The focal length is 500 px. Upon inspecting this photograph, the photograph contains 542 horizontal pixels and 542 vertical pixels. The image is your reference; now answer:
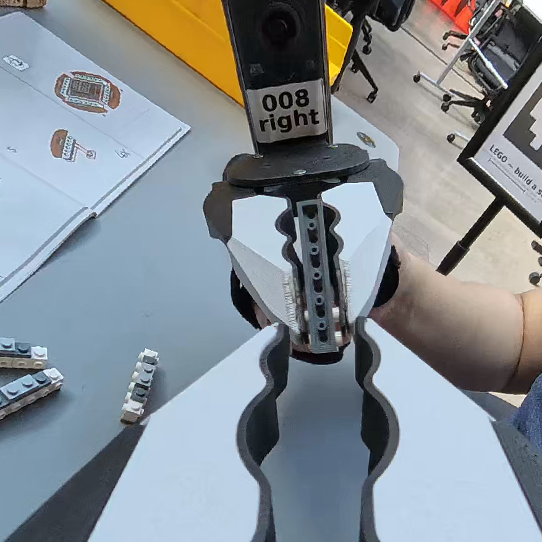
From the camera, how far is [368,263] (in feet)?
0.59

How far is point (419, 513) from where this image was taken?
6.8 cm

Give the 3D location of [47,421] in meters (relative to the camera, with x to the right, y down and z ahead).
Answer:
(-0.118, 0.083, 0.270)

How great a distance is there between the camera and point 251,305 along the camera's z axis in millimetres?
261

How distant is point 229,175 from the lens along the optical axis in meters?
0.27

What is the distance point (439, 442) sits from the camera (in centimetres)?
8.3

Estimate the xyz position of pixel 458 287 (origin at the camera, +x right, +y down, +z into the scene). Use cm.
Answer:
(15.7, 1.6, 40.5)

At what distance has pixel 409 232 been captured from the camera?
2538mm

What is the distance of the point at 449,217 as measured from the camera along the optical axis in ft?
9.74

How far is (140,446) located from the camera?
0.290 feet

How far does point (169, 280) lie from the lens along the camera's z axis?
39.2 cm
